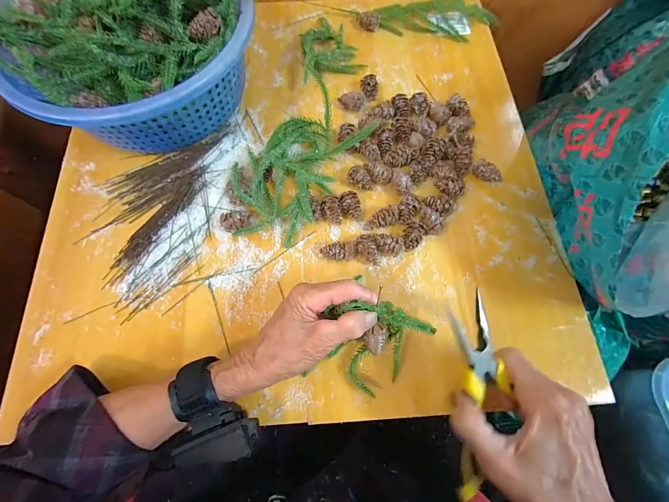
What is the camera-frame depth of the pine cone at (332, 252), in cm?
33.6
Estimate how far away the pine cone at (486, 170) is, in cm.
36.8
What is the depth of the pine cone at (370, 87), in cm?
41.4
